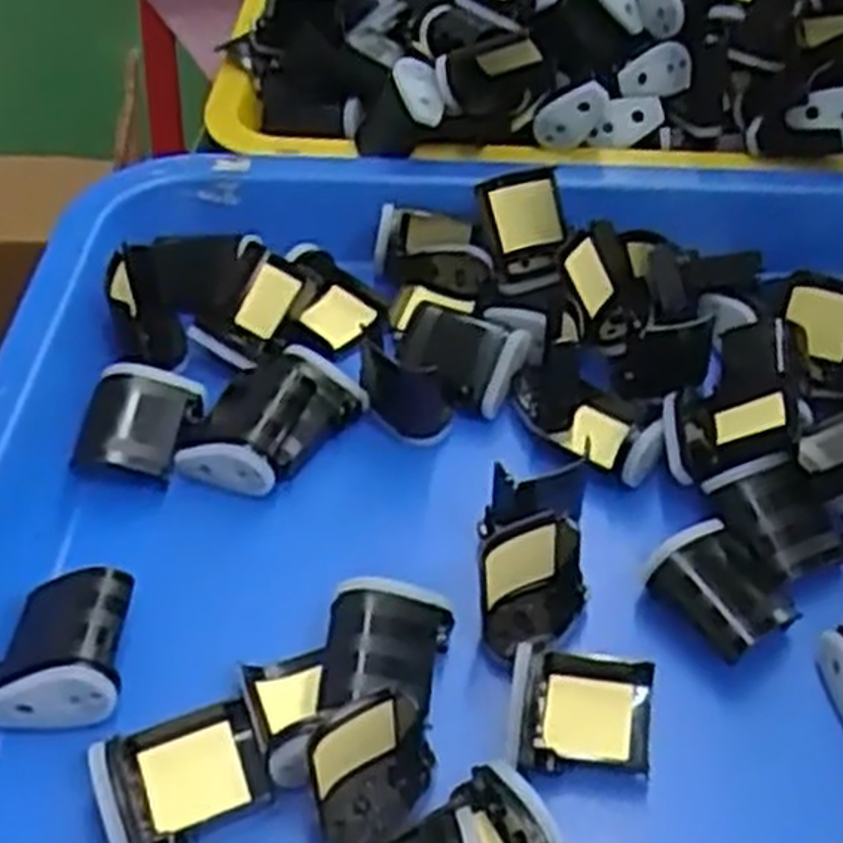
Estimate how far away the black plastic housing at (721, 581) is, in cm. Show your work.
Opposite edges: (666, 540), (765, 638)
Physical size ≈ 4.3 cm
Size in pixels = √((765 - 666)² + (638 - 540)²) = 139 px
Focal length ≈ 1120 px
Depth = focal length · physical size / size in pixels = 1120 · 4.3 / 139 = 34.6 cm
